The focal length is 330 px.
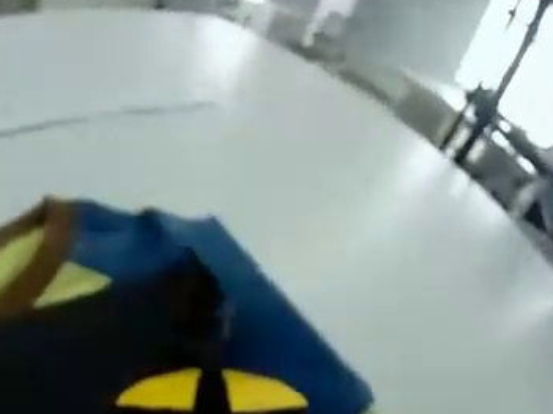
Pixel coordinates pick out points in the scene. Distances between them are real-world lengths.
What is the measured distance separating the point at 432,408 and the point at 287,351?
11.8cm

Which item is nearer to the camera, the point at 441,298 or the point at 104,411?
the point at 104,411

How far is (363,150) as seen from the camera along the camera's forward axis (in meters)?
0.439

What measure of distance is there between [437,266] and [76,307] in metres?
0.302

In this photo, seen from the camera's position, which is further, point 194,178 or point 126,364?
point 194,178

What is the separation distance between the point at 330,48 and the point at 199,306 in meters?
3.677

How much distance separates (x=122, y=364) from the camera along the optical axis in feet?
0.413

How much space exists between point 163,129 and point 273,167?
0.110m

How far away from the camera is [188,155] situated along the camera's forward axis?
281mm

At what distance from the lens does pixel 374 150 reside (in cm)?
45.8

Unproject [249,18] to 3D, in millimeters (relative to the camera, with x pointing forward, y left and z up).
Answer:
(2357, 142, 1496)

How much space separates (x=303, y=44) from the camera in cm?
346.5

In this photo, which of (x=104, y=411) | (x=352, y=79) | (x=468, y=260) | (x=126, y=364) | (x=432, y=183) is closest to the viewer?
(x=104, y=411)

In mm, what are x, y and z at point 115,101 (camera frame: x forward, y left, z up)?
(312, 163, 115)

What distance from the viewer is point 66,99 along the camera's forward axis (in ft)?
0.935

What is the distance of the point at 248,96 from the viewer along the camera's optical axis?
0.440 metres

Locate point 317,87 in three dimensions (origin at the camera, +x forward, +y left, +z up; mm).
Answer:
(609, -84, 226)

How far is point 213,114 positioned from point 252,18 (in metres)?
2.523

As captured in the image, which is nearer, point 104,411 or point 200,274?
point 104,411

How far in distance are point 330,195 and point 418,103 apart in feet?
6.456

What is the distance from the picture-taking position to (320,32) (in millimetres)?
3401

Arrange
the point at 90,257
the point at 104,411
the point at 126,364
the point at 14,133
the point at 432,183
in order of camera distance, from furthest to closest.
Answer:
the point at 432,183, the point at 14,133, the point at 90,257, the point at 126,364, the point at 104,411

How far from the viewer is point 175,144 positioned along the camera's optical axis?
28.7 cm
